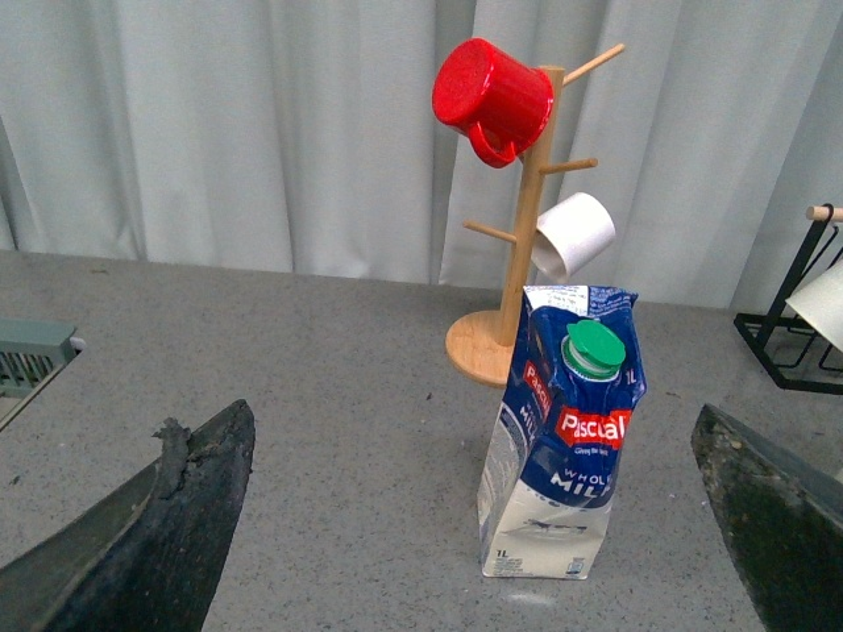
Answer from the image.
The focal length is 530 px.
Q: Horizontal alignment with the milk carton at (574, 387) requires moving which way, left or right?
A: Right.
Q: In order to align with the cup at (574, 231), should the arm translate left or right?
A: Right.
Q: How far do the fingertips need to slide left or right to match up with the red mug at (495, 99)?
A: Right 4.6cm.
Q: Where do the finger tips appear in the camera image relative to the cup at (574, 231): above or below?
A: Below.
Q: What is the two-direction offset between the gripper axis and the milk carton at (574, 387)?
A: Right 6.9cm, then down 9.6cm.
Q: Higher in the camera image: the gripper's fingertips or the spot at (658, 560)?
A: The gripper's fingertips.
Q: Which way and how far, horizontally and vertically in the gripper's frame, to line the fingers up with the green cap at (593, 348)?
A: Right 7.8cm, then down 7.8cm.
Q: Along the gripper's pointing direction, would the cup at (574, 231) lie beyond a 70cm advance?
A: No.
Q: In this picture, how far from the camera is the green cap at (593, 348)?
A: 26.9cm.
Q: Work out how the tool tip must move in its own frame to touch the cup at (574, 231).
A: Right 13.8cm, then down 10.8cm, then forward 40.4cm.
